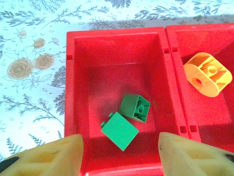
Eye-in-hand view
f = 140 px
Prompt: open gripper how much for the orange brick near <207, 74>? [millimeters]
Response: 63 millimeters wide.

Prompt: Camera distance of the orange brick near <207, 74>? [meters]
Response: It's 0.201 meters away.

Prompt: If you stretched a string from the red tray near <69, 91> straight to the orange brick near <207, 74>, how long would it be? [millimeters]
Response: That's roughly 187 millimeters.

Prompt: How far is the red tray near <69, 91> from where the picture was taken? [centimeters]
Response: Approximately 14.8 centimeters.

